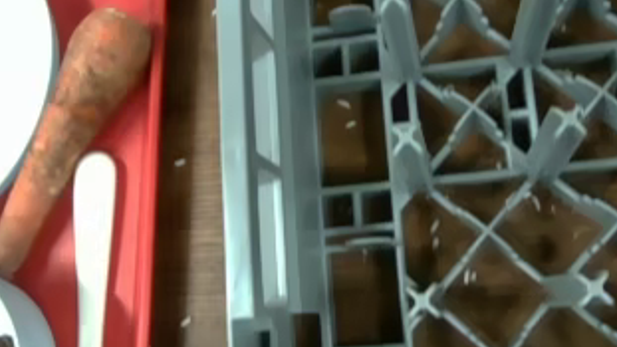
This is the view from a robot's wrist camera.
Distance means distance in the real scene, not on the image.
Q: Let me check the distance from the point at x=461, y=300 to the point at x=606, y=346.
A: Roughly 6.3 centimeters.
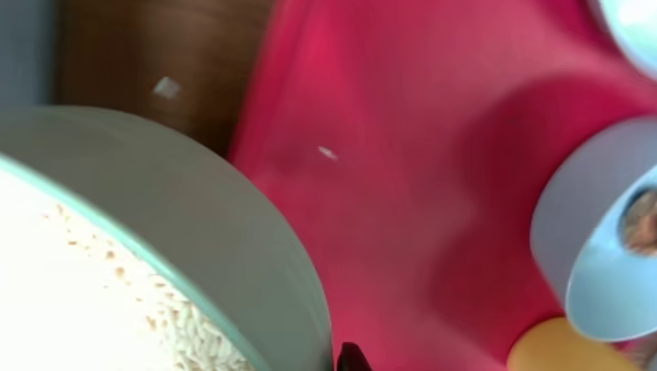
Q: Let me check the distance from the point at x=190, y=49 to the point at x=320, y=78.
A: Roughly 4.9 centimeters.
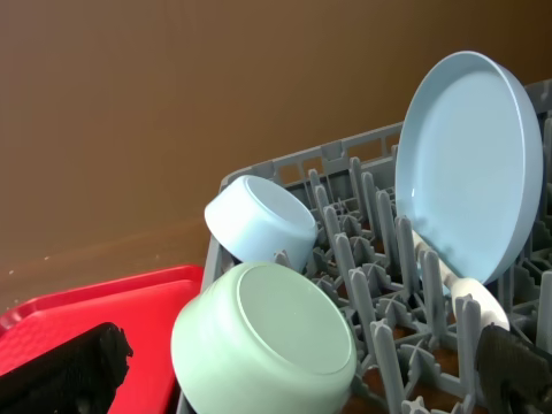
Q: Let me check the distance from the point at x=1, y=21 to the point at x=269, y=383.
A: Roughly 60.8 centimeters.
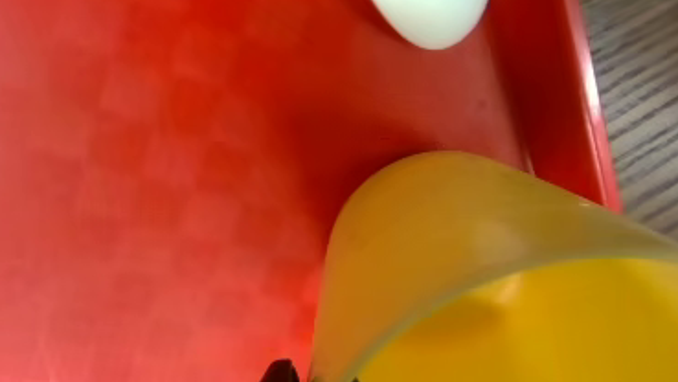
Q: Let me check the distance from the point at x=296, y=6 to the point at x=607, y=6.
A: Roughly 8.2 centimeters.
